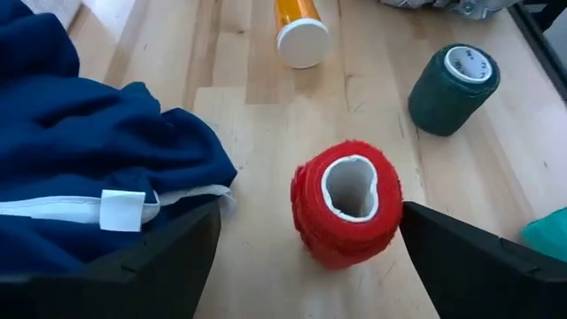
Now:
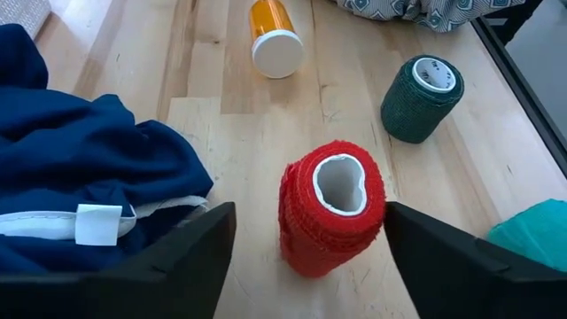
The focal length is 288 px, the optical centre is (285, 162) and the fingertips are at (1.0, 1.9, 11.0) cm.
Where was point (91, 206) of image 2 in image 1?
[115, 192]
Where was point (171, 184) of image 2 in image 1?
[195, 173]
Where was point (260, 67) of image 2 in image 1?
[285, 57]
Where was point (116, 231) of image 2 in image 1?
[139, 217]
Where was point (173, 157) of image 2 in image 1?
[197, 146]
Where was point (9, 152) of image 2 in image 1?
[42, 139]
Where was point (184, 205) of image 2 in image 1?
[208, 194]
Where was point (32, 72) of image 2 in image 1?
[66, 60]
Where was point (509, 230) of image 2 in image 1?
[546, 228]
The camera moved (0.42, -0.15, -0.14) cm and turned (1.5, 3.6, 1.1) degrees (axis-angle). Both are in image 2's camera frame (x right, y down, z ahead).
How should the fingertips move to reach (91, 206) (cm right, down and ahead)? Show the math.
Same point in image 1: (115, 192)
Lens distortion: small
Without the rotation = (115, 192) rotated by (-1.5, -3.6, -1.1) degrees = (90, 205)
Disparity in x = 90 - 91 = -1 px, too small to triangulate
Depth by eye ~ 11.1 cm
Right of the camera ~ -7.6 cm
Down from the camera ~ 1.8 cm
Offset = (right, down, depth) - fingertips = (-7.6, 1.8, 11.1) - (1.0, 1.9, 11.0) = (-8.6, -0.1, 0.1) cm
Would the fingertips close on that exact spot? no
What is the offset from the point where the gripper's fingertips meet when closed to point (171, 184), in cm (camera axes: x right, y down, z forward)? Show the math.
Same point in image 1: (195, 173)
Lens distortion: small
Without the rotation = (195, 173) rotated by (-1.5, -3.6, -1.1) degrees = (175, 183)
Disparity in x = 175 - 171 = 4 px, too small to triangulate
Depth by eye ~ 15.6 cm
Right of the camera = (x - centre x) * depth / focal length = (171 - 285) * 15.6 / 288 = -6.2 cm
Down from the camera = (y - centre y) * depth / focal length = (184 - 162) * 15.6 / 288 = 1.2 cm
Offset = (right, down, depth) - fingertips = (-6.2, 1.2, 15.6) - (1.0, 1.9, 11.0) = (-7.2, -0.7, 4.6) cm
Would the fingertips close on that exact spot? no
